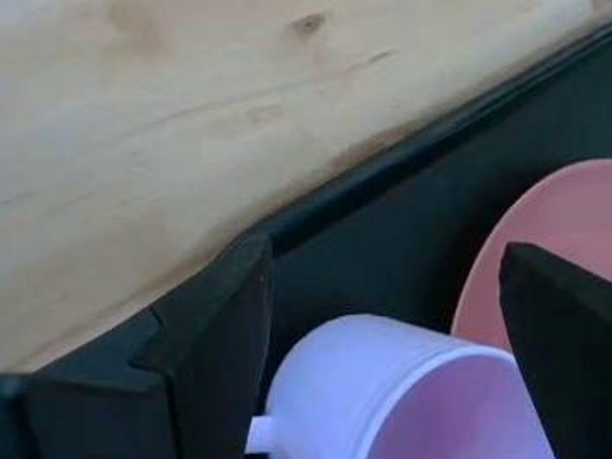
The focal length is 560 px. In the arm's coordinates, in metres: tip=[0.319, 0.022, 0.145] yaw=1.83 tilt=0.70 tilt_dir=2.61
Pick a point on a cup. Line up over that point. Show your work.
Cup: at (394, 396)
Spot straight below the gripper: (184, 245)
Gap right in the image ≈ 0.033 m
Gap up in the image ≈ -0.042 m
Image right, in the arm's axes = (cos(yaw), sin(yaw)) = (cos(1.83), sin(1.83)) = (-0.256, 0.967)
Image up, in the arm's axes = (-sin(yaw), cos(yaw)) = (-0.967, -0.256)
Move = gap right × image right + gap up × image up = 0.033 × (-0.256, 0.967) + (-0.042) × (-0.967, -0.256) = (0.032, 0.043) m
Goal = tip + move = (0.319, 0.022) + (0.032, 0.043) = (0.351, 0.065) m
Distance to move = √(0.032² + 0.043²) = 0.054 m
Lined up before moving (within 0.02 m)? 0.054 ≥ 0.02, so no
